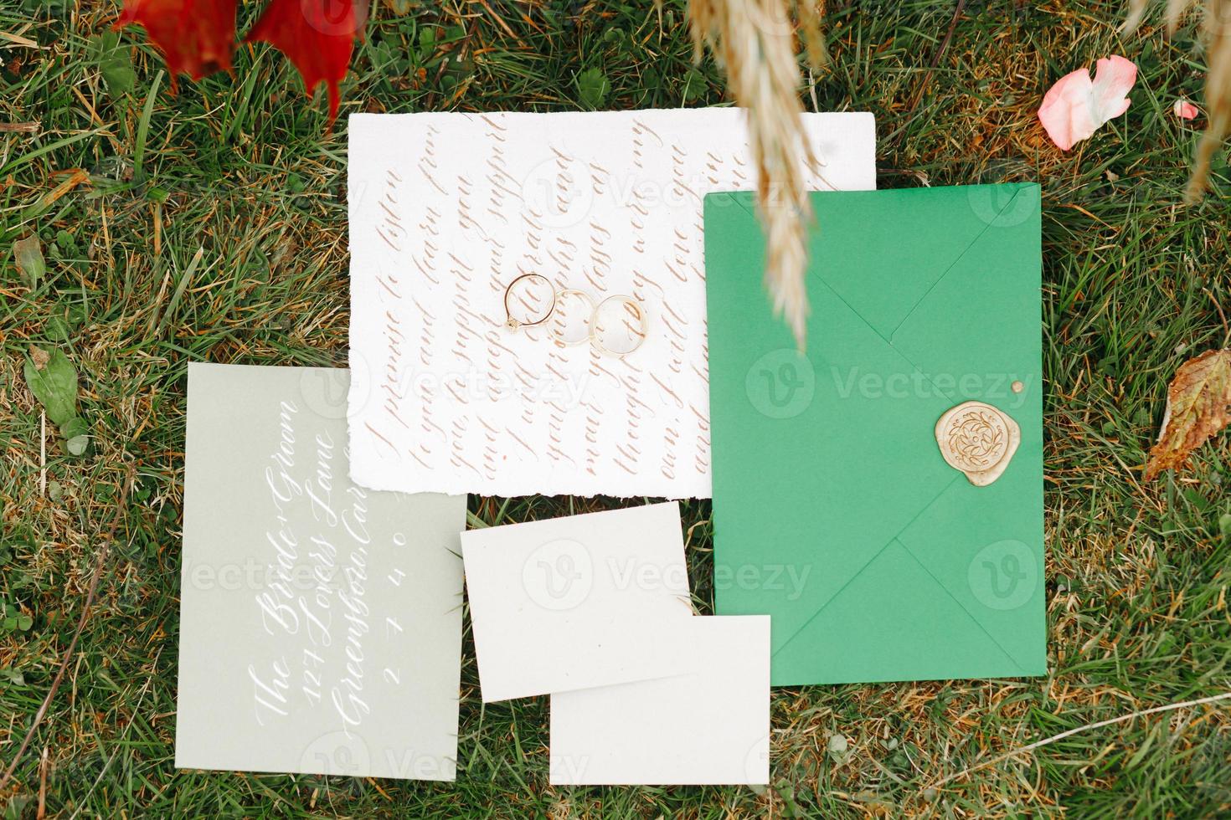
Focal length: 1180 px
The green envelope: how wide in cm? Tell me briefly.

About 12.3 cm across.

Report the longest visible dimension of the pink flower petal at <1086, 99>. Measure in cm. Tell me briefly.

4.1 cm.

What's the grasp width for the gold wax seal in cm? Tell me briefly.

Probably around 3.0 cm.

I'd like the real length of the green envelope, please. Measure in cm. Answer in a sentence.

I make the green envelope about 18.2 cm.

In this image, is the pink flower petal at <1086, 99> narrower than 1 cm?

no

